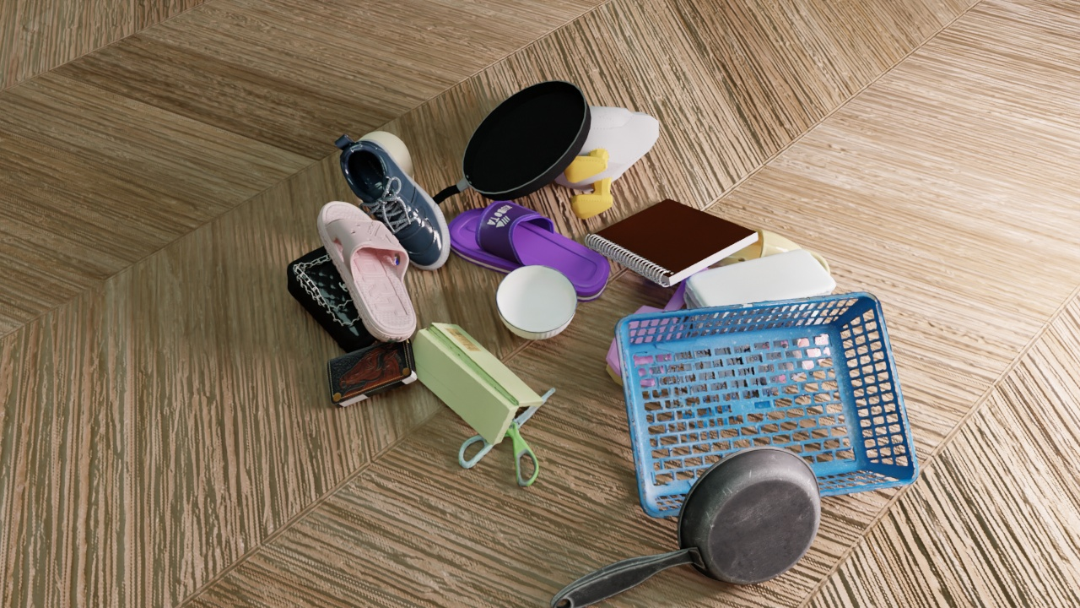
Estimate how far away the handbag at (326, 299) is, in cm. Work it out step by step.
Opposite edges: (300, 256), (352, 352)
Physical span: about 15.5 cm
Apparent span = sqrt((352 - 300)^2 + (352 - 256)^2) = 109 px
Focal length: about 770 px
Distance from the camera = focal length * physical span / apparent span = 770 * 15.5 / 109 = 109.5 cm
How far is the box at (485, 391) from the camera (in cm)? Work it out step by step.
Opposite edges: (417, 332), (515, 418)
Physical span: about 18.1 cm
Apparent span = sqrt((515 - 417)^2 + (418 - 332)^2) = 130 px
Distance from the camera = focal length * physical span / apparent span = 770 * 18.1 / 130 = 107.2 cm
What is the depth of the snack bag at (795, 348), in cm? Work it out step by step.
Opposite edges: (751, 349), (831, 349)
Physical span: about 11.6 cm
Apparent span = 831 - 751 = 80 px
Distance from the camera = focal length * physical span / apparent span = 770 * 11.6 / 80 = 111.7 cm
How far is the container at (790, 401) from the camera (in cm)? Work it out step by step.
Opposite edges: (627, 416), (899, 382)
Physical span: about 36.2 cm
Apparent span = sqrt((899 - 627)^2 + (416 - 382)^2) = 274 px
Distance from the camera = focal length * physical span / apparent span = 770 * 36.2 / 274 = 101.7 cm
